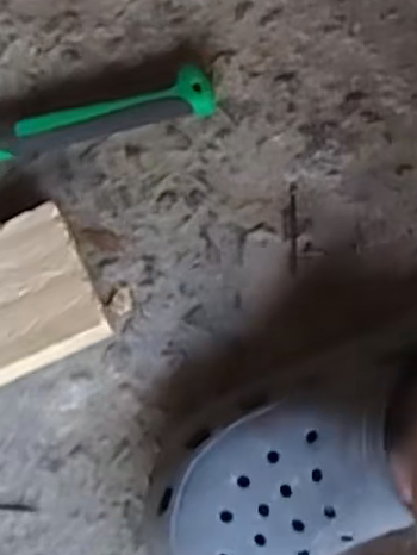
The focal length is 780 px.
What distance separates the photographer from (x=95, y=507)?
57.0cm

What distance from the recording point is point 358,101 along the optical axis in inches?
24.28

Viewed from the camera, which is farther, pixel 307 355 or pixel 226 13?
pixel 226 13

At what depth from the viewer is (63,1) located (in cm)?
64.8

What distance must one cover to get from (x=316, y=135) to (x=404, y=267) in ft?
0.412

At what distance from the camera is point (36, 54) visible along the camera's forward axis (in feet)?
2.085

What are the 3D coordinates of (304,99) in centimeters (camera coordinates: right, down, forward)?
(7.7, -14.3, 61.9)

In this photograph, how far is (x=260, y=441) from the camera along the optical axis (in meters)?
0.506

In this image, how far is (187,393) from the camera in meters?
0.577

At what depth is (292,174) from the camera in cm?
60.7

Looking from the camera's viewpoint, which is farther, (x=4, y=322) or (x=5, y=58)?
(x=5, y=58)

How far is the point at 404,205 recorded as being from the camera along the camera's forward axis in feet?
1.962

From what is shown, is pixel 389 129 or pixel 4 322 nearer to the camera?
pixel 4 322

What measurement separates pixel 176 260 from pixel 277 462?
0.178 m

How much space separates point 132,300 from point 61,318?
0.065 m

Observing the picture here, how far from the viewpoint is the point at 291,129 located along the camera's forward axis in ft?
2.016

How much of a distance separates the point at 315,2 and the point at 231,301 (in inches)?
10.16

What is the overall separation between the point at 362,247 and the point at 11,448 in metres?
0.302

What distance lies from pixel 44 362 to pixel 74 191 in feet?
0.451

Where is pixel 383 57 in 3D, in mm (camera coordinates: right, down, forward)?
(142, -179, 623)

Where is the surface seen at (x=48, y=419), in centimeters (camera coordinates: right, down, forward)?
(-11.7, 10.4, 58.3)
